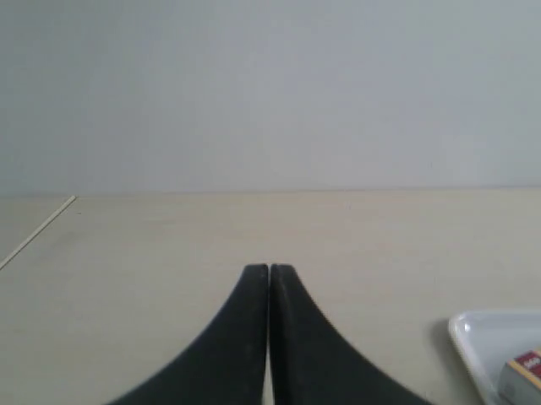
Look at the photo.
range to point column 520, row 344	37 cm
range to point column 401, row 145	68 cm
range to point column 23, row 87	65 cm
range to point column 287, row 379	7 cm
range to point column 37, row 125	68 cm
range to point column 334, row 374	7 cm
